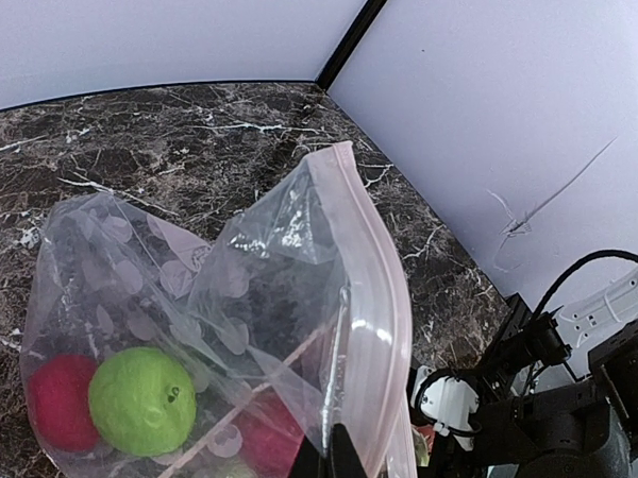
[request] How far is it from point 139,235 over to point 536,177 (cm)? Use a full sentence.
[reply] From point 139,235 to point 536,177 it is 72.1 centimeters.
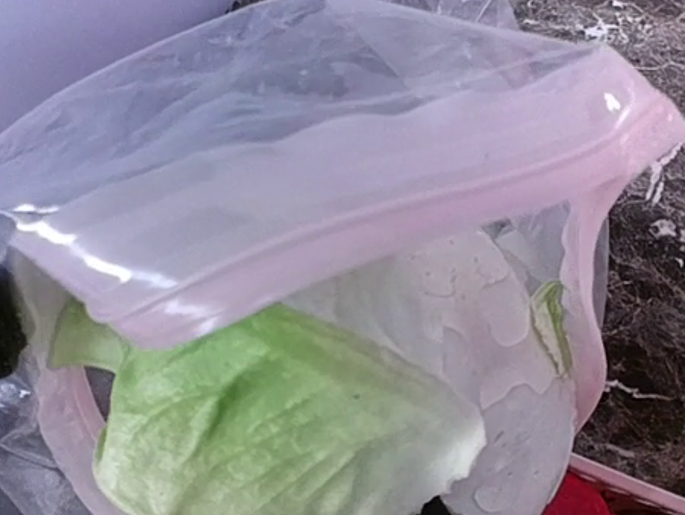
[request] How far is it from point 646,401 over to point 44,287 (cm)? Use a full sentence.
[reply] From point 646,401 to point 44,287 it is 28.2 centimeters.
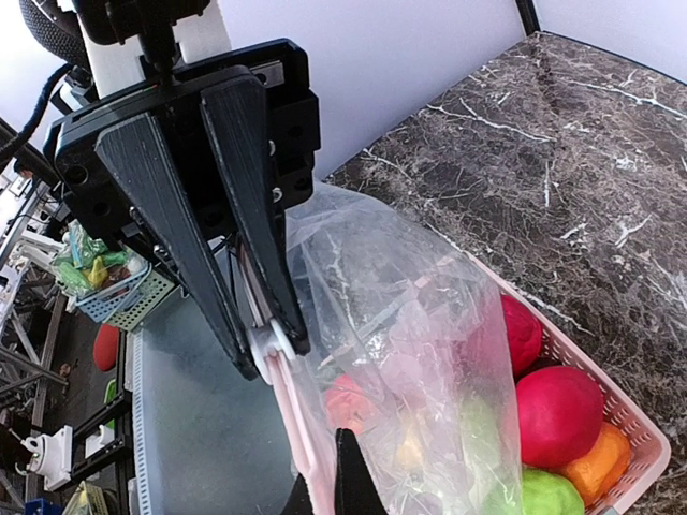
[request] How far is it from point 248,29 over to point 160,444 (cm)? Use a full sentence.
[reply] From point 248,29 to point 160,444 it is 74.9 centimeters.
